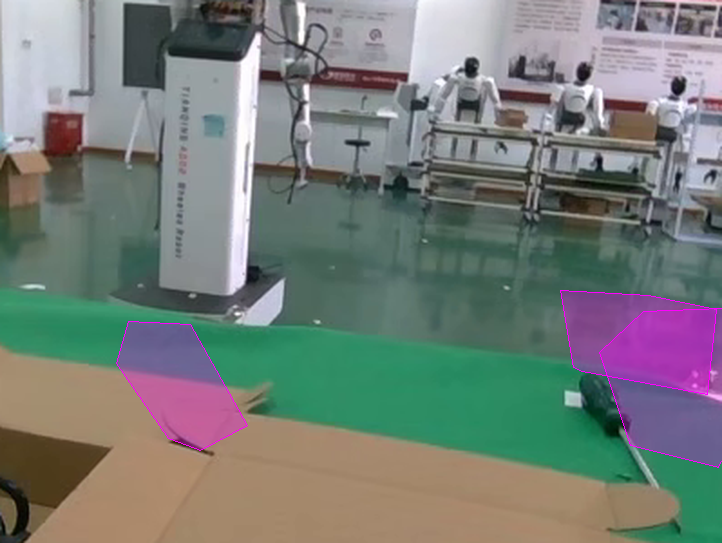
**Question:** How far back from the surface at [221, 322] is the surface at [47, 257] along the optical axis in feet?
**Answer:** 10.5

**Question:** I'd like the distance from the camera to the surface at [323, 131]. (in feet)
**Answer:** 22.7

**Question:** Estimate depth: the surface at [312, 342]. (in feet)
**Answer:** 2.6

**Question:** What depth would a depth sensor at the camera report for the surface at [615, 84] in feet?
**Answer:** 21.3

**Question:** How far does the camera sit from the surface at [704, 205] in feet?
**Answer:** 19.7

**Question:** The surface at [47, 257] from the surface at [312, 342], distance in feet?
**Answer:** 12.0

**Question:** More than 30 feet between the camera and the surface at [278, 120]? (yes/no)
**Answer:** No.

